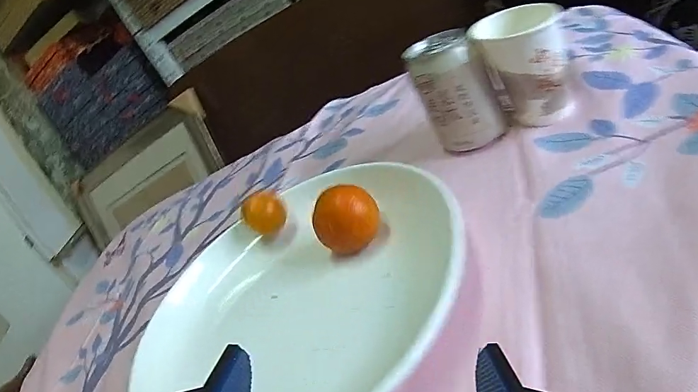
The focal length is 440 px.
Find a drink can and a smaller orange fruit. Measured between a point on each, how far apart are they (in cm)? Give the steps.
Drink can: pixel (459, 92), depth ≈ 31.5 cm
Smaller orange fruit: pixel (264, 212), depth ≈ 35.5 cm
Gap in the image plane ≈ 18.0 cm
Depth gap = 35.5 - 31.5 = 4.0 cm
Straight-line distance = sqrt(gap in the image plane^2 + depth gap^2) = sqrt(18.0^2 + 4.0^2) = 18.4 cm
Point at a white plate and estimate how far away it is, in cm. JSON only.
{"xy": [306, 368], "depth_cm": 25.1}
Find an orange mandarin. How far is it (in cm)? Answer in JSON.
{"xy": [345, 218], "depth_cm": 30.1}
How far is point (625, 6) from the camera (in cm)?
80.5
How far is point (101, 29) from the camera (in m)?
1.364
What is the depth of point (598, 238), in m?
0.212
